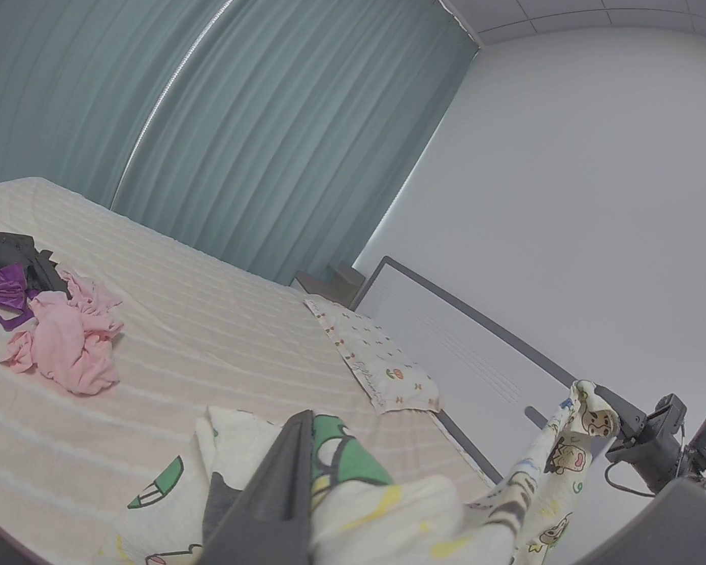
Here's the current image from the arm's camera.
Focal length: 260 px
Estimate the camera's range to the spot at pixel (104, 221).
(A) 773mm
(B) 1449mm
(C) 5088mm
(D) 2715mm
(A) 773mm

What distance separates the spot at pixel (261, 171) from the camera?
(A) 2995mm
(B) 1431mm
(B) 1431mm

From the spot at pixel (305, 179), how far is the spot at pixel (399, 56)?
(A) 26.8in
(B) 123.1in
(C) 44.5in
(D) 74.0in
(C) 44.5in

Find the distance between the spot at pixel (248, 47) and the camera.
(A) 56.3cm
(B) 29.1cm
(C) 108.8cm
(C) 108.8cm

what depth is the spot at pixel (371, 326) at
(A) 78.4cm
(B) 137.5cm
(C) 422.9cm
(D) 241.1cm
(B) 137.5cm

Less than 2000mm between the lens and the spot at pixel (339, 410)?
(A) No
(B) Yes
(B) Yes

